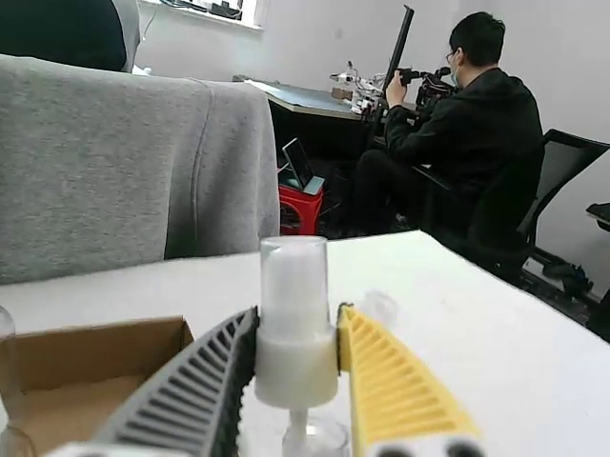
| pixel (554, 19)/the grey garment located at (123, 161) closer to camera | the grey garment located at (123, 161) |
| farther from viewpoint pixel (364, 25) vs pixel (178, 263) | pixel (364, 25) |
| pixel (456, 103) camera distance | 4.6 feet |
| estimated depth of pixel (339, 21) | 9.0 feet |
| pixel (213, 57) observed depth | 8.2 feet |
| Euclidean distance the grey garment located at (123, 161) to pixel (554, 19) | 8.7 feet |
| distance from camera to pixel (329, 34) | 9.0 feet |
